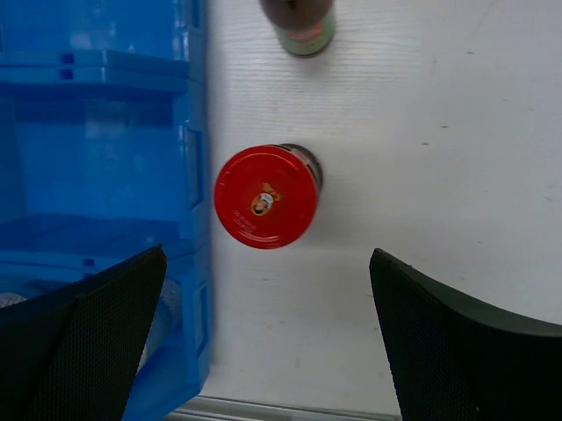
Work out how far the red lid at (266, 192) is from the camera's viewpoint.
~8.4 inches
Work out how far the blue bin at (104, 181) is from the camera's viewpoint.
~14.7 inches
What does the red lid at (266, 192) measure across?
~2.6 inches
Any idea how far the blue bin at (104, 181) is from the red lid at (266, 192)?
~9.7 inches
